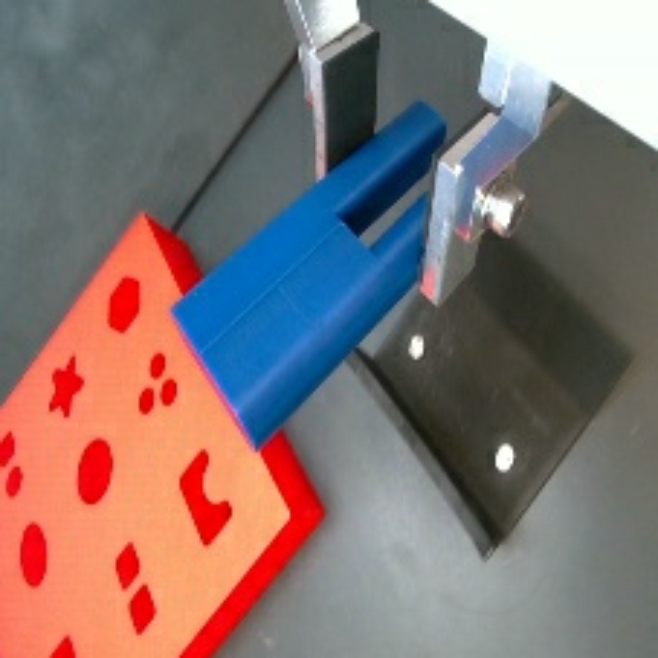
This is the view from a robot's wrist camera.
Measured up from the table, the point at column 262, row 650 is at 0.0 inches.
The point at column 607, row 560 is 0.0 inches above the table.
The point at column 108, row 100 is 2.9 inches above the table.
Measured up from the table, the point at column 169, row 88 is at 2.1 inches.
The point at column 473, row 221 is 7.3 inches above the table.
